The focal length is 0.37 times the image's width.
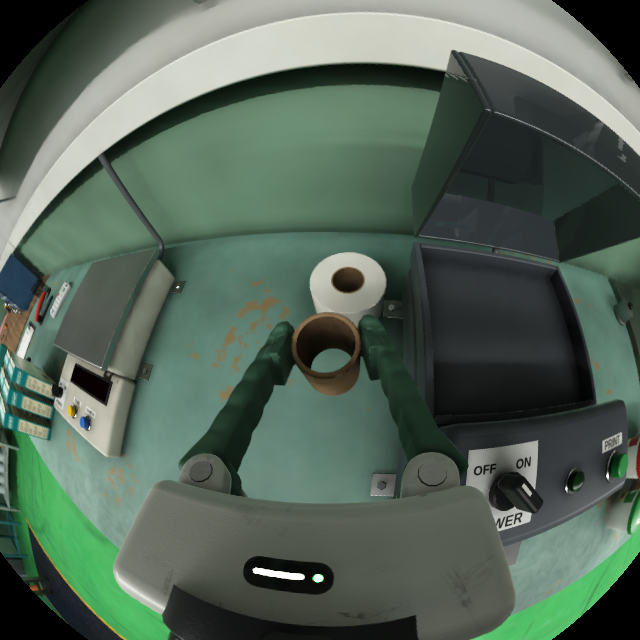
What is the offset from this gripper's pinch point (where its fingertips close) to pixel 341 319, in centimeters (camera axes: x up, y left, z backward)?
(1.5, -0.9, 1.5)

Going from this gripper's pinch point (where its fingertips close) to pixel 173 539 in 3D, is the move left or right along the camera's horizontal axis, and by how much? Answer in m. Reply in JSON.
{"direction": "left", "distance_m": 0.042}

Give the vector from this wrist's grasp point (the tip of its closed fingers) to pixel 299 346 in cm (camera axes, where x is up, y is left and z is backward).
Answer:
(-0.4, 2.0, 1.0)

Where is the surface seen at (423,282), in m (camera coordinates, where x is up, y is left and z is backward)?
(0.038, -0.106, -0.226)

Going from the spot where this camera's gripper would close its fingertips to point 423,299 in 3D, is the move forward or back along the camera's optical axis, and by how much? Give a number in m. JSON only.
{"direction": "forward", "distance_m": 0.041}

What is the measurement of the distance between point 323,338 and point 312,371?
52mm

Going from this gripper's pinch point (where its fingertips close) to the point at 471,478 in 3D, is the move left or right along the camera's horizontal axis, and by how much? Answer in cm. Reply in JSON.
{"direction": "right", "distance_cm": 8.4}

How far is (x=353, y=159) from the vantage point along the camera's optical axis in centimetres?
30.4

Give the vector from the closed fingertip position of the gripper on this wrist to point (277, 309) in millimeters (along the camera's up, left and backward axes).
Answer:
(31, 71, -189)

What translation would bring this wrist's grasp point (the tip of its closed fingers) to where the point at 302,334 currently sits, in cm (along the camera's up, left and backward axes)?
(0.4, 1.8, 0.9)

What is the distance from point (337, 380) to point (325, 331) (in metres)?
0.05

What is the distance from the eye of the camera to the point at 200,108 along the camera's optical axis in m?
0.23

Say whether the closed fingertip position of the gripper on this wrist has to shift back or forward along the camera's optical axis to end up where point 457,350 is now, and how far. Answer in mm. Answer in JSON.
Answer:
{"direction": "forward", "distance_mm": 34}

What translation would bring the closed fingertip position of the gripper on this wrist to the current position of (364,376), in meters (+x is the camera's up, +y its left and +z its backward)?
(-0.059, -0.052, -0.123)

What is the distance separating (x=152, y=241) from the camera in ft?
1.68

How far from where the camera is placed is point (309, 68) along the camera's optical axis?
180 millimetres

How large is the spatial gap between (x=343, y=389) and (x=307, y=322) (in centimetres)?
6.2

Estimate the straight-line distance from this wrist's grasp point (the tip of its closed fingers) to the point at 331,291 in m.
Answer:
0.13

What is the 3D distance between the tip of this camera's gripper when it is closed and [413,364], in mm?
112

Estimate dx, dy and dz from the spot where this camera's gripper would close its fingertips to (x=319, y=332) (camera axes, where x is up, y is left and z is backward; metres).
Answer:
(0.005, 0.006, -0.007)
